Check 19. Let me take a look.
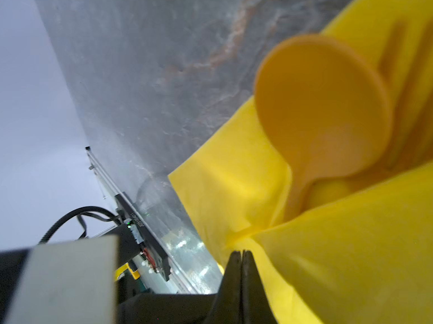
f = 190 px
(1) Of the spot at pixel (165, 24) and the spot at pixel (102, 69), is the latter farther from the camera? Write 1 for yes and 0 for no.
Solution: 1
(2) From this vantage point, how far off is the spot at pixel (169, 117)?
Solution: 5.8 in
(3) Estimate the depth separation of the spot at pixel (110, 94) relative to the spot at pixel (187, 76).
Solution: 4.9 in
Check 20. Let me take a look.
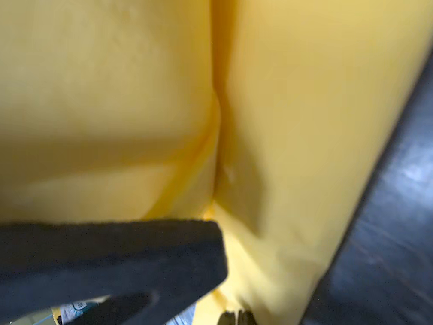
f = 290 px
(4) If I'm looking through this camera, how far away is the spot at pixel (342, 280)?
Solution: 2.7 in
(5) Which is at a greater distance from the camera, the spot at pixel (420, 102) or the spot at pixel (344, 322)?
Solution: the spot at pixel (344, 322)
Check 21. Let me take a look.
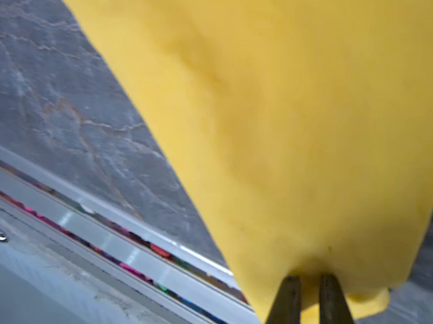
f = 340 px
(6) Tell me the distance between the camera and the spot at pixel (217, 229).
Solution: 5.0 in
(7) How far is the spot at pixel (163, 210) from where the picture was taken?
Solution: 6.1 in
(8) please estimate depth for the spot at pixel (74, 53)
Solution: 5.2 in
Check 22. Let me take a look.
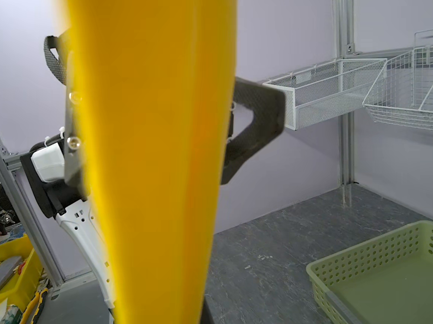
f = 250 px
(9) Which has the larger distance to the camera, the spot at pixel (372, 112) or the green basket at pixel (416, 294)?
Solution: the spot at pixel (372, 112)
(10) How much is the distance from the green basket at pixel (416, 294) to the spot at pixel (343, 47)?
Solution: 24.6 in
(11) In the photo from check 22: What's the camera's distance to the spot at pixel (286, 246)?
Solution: 28.6 in
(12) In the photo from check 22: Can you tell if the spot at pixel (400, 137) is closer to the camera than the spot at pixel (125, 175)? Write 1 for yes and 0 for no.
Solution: 0
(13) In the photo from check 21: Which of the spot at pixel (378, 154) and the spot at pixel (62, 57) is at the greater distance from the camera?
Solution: the spot at pixel (62, 57)
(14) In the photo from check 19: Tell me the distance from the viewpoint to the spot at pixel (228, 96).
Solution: 3.7 in
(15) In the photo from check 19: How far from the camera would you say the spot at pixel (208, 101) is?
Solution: 4.2 in
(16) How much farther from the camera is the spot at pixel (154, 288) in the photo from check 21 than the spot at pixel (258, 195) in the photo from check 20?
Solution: 5.3 in
